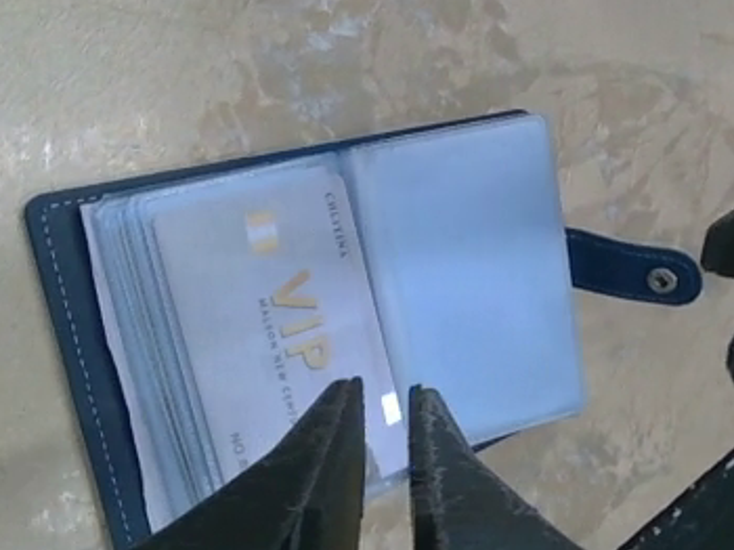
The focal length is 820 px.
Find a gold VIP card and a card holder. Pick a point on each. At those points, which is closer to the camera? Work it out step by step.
Gold VIP card: pixel (258, 244), depth ≈ 20.9 cm
Card holder: pixel (617, 269), depth ≈ 28.3 cm
Comparison: 20.9 < 28.3
Closer: gold VIP card
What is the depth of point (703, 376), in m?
0.349
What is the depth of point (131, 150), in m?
0.203
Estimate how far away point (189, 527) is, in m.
0.084
